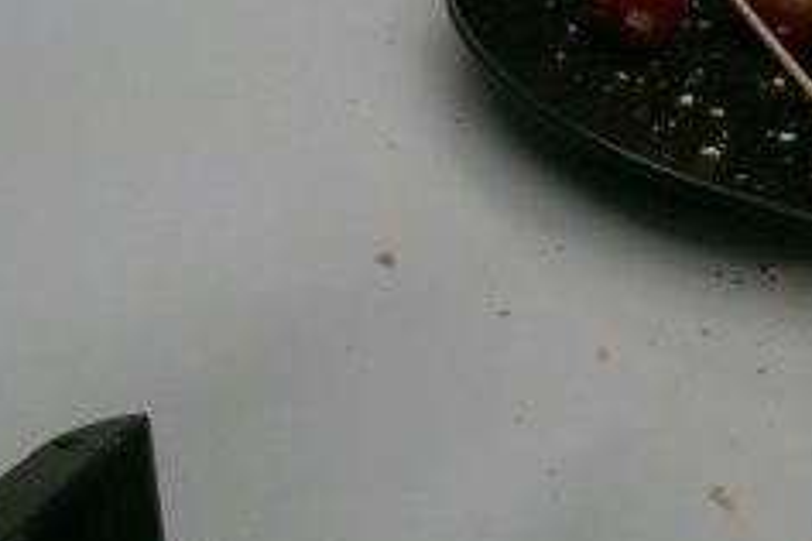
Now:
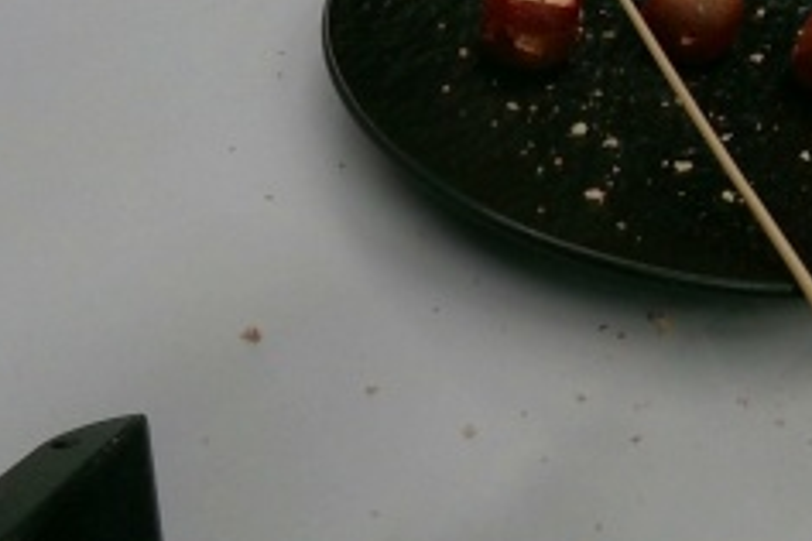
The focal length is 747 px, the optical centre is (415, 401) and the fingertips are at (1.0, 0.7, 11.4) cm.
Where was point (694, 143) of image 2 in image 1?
[795, 118]
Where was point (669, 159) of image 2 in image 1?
[774, 130]
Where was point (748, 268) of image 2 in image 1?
out of view
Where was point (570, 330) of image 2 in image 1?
[688, 274]
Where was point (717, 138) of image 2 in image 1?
out of view
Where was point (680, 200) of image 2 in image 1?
[788, 163]
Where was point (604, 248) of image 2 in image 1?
[731, 186]
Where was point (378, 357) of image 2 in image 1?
[508, 286]
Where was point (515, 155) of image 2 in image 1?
[631, 116]
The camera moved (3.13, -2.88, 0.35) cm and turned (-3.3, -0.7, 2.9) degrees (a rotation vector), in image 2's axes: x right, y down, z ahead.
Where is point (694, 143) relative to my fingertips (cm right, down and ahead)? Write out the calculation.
Match in image 1: (795, 118)
Lens distortion: small
Corrected for the turn = (795, 118) rotated by (3.3, 0.7, -2.9) degrees = (800, 46)
Shift in x = 800 - 694 = 106 px
Pixels from centre = 800 - 415 = 385 px
Depth = (focal length · move right - pixels from centre · move ahead) / shift = (747 · 3.13 - 385 · 0.35) / 106 = (2338.11 - 134.75) / 106 = 2203.36 / 106 = 20.8 cm
Right of the camera = (x - centre x) · depth / focal length = (694 - 415) · 20.8 / 747 = 7.8 cm
Down from the camera = (y - centre y) · depth / focal length = (143 - 401) · 20.8 / 747 = -7.2 cm
From the fingertips = (right, down, depth) - fingertips = (7.8, -7.2, 20.8) - (1.0, 0.7, 11.4) = (6.8, -7.9, 9.4) cm
Would the fingertips close on that exact spot? no
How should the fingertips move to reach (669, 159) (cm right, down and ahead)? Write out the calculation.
Match in image 1: (774, 130)
Lens distortion: small
Corrected for the turn = (774, 130) rotated by (3.3, 0.7, -2.9) degrees = (778, 60)
Shift in x = 778 - 669 = 109 px
Pixels from centre = 778 - 415 = 363 px
Depth = (focal length · move right - pixels from centre · move ahead) / shift = (747 · 3.13 - 363 · 0.35) / 109 = (2338.11 - 127.05) / 109 = 2211.06 / 109 = 20.3 cm
Right of the camera = (x - centre x) · depth / focal length = (669 - 415) · 20.3 / 747 = 6.9 cm
Down from the camera = (y - centre y) · depth / focal length = (159 - 401) · 20.3 / 747 = -6.6 cm
From the fingertips = (right, down, depth) - fingertips = (6.9, -6.6, 20.3) - (1.0, 0.7, 11.4) = (5.9, -7.3, 8.9) cm
Would the fingertips close on that exact spot? no
